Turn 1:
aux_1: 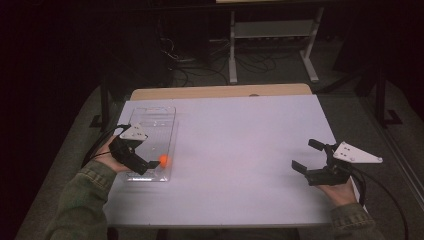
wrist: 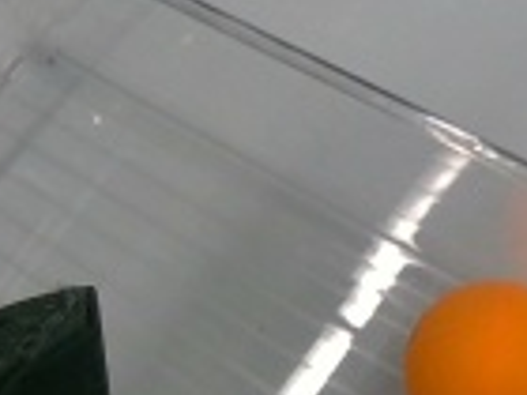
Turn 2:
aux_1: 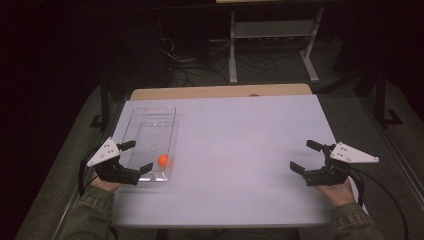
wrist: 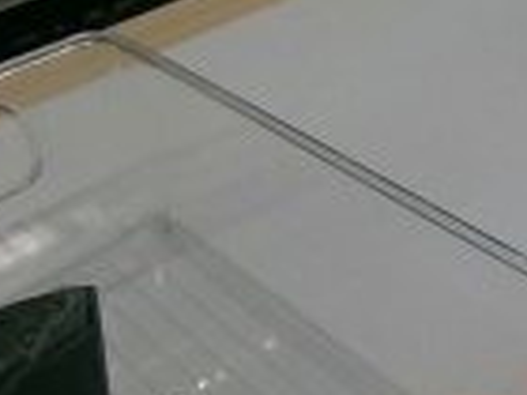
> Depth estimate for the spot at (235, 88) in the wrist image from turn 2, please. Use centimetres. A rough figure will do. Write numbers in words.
forty-two centimetres
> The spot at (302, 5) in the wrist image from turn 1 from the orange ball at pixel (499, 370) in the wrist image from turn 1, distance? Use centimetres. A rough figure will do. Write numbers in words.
fifteen centimetres
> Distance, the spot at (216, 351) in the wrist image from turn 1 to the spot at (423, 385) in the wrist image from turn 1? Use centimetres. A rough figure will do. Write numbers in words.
seven centimetres
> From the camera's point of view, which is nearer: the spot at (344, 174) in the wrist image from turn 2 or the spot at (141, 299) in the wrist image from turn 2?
the spot at (344, 174) in the wrist image from turn 2
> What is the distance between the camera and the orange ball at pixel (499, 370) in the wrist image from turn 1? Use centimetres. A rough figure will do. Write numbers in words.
sixteen centimetres
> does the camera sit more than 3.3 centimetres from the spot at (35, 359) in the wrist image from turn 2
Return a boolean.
true
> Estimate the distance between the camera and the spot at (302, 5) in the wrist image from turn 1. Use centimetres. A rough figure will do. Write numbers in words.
twenty-seven centimetres
